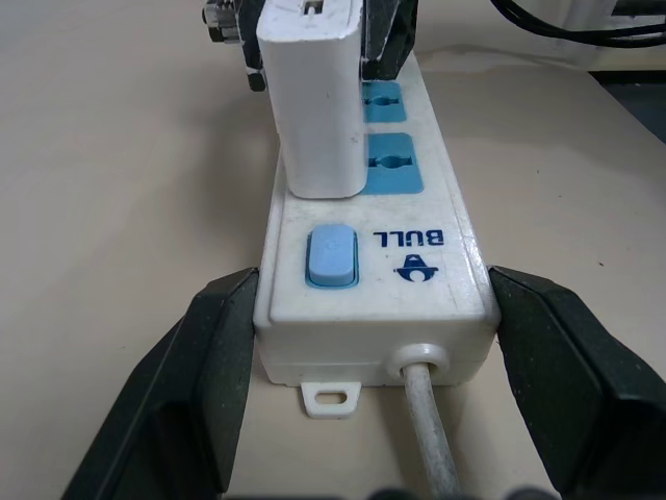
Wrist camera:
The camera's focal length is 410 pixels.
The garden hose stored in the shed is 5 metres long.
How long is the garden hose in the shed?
The garden hose is 5 metres long.
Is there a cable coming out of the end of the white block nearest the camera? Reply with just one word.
Yes
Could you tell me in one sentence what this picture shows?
A white power strip with blue sockets and a white adapter plugged into it sits on a pale surface between two dark gripper fingers.
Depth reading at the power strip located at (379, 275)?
about 4.0 inches
